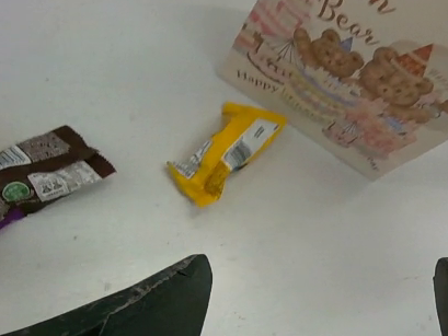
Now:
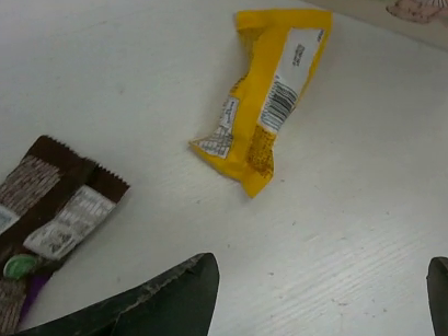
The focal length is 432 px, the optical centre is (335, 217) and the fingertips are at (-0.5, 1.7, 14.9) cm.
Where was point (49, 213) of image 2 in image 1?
[52, 168]
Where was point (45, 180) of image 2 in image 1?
[58, 148]
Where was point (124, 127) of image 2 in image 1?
[124, 139]
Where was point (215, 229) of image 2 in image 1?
[163, 228]
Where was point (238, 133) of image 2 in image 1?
[205, 163]
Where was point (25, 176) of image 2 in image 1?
[45, 142]
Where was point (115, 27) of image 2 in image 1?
[144, 84]
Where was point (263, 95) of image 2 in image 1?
[230, 144]
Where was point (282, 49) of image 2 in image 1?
[249, 125]
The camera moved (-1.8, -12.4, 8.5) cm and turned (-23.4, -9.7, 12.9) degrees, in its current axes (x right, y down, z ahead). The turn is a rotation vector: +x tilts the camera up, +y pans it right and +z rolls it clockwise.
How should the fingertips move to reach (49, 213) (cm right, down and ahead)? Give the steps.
Same point in image 1: (52, 168)
Lens distortion: small
With the camera's turn undone = (52, 168) rotated by (23.4, 9.7, -12.9) degrees = (101, 47)
Parallax in y = 47 - 213 = -166 px
Pixels from centre = 47 - 217 = -170 px
Depth = (focal length * move down - pixels from centre * move ahead) / parallax = (432 * (-12.4) - (-170) * 8.5) / (-166) = (-5356.8 - (-1445)) / (-166) = -3911.8 / (-166) = 23.6 cm
Right of the camera ~ -15.8 cm
Down from the camera ~ -0.2 cm
From the fingertips = (right, down, depth) - fingertips = (-15.8, -0.2, 23.6) - (-0.5, 1.7, 14.9) = (-15.3, -1.9, 8.7) cm
Is that point where the fingertips would close? no
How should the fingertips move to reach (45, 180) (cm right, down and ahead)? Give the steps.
Same point in image 1: (58, 148)
Lens distortion: small
With the camera's turn undone = (58, 148) rotated by (23.4, 9.7, -12.9) degrees = (97, 24)
Parallax in y = 24 - 180 = -156 px
Pixels from centre = 24 - 217 = -193 px
Depth = (focal length * move down - pixels from centre * move ahead) / parallax = (432 * (-12.4) - (-193) * 8.5) / (-156) = (-5356.8 - (-1640.5)) / (-156) = -3716.3 / (-156) = 23.8 cm
Right of the camera ~ -16.2 cm
Down from the camera ~ -2.1 cm
From the fingertips = (right, down, depth) - fingertips = (-16.2, -2.1, 23.8) - (-0.5, 1.7, 14.9) = (-15.7, -3.8, 8.9) cm
Is that point where the fingertips would close? no
